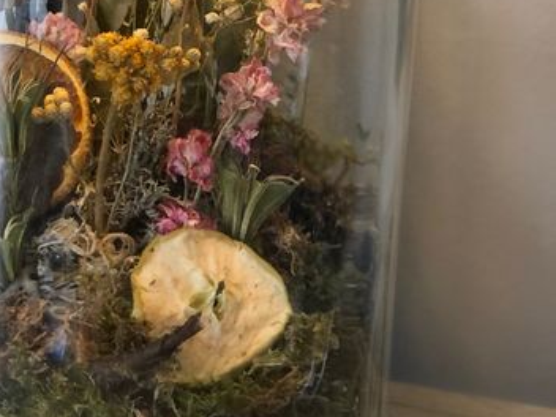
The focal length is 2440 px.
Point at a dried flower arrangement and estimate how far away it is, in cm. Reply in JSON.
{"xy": [114, 172], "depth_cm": 67.4}
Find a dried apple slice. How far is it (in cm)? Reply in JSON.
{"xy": [214, 296], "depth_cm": 67.1}
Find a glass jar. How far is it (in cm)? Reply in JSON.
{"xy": [123, 33], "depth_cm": 67.9}
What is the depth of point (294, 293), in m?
0.690
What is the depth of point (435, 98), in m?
0.801
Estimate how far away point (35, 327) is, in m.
0.674
